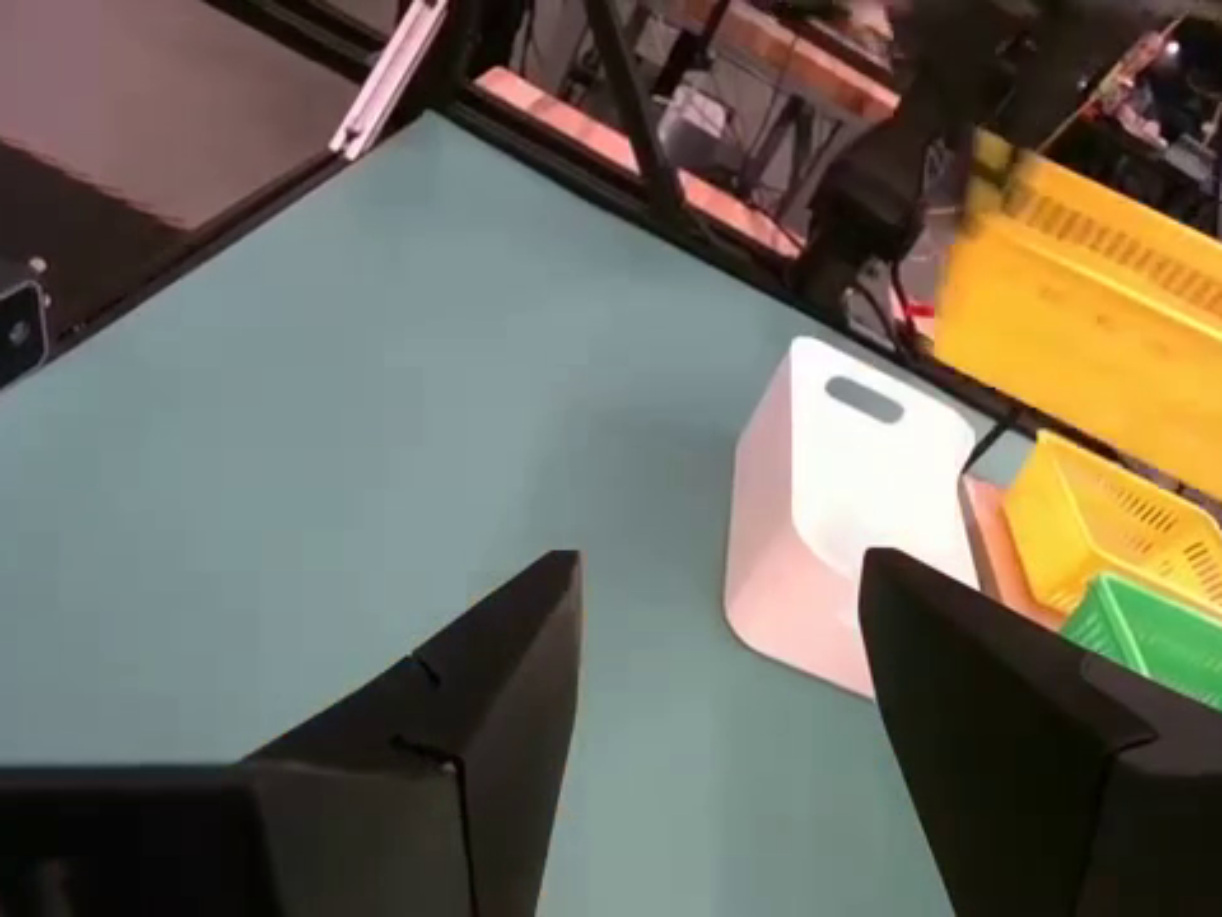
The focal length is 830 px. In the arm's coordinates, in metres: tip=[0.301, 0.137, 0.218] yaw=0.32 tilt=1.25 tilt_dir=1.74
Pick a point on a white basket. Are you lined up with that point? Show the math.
White basket: pixel (849, 472)
Spot straight below the gripper: below the image
Error right in the image ≈ 0.178 m
Error up in the image ≈ 0.275 m
Image right, in the arm's axes = (cos(yaw), sin(yaw)) = (cos(0.32), sin(0.32)) = (0.949, 0.315)
Image up, in the arm's axes = (-sin(yaw), cos(yaw)) = (-0.315, 0.949)
Move = error right · image right + error up · image up = 0.178 · (0.949, 0.315) + 0.275 · (-0.315, 0.949) = (0.082, 0.317) m
Target = tip + move = (0.301, 0.137) + (0.082, 0.317) = (0.383, 0.454) m
Distance to move = √(0.082² + 0.317²) = 0.327 m
Lined up (within 0.02 m)? 0.327 ≥ 0.02, so no
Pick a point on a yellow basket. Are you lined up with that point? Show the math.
Yellow basket: pixel (1067, 508)
Spot straight below the gripper: below the image
Error right in the image ≈ 0.306 m
Error up in the image ≈ 0.271 m
Image right, in the arm's axes = (cos(yaw), sin(yaw)) = (cos(0.32), sin(0.32)) = (0.949, 0.315)
Image up, in the arm's axes = (-sin(yaw), cos(yaw)) = (-0.315, 0.949)
Move = error right · image right + error up · image up = 0.306 · (0.949, 0.315) + 0.271 · (-0.315, 0.949) = (0.205, 0.354) m
Target = tip + move = (0.301, 0.137) + (0.205, 0.354) = (0.506, 0.491) m
Distance to move = √(0.205² + 0.354²) = 0.409 m
Lined up (within 0.02 m)? 0.409 ≥ 0.02, so no
